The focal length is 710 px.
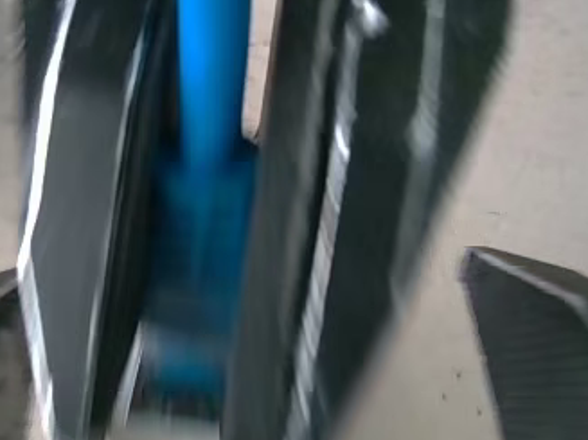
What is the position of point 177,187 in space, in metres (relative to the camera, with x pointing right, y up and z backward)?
(-0.011, 0.003, -0.067)

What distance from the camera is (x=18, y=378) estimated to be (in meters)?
0.081

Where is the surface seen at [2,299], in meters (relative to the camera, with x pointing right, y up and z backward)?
(-0.033, -0.009, -0.077)

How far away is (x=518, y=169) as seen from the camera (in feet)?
0.530

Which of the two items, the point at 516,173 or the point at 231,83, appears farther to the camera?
the point at 516,173

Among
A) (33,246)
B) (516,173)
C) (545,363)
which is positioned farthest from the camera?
(516,173)

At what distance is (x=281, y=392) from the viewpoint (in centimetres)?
6.0

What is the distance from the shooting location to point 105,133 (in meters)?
0.059

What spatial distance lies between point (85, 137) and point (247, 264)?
0.018m

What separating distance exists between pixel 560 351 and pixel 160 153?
0.048 metres

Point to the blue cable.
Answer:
[207,15]

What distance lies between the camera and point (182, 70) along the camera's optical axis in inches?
2.48

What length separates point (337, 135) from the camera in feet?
0.201

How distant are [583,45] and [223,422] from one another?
16.6 cm

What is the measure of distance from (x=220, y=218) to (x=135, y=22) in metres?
0.020

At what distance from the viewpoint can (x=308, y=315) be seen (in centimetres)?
6.1

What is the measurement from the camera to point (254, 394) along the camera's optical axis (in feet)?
0.199
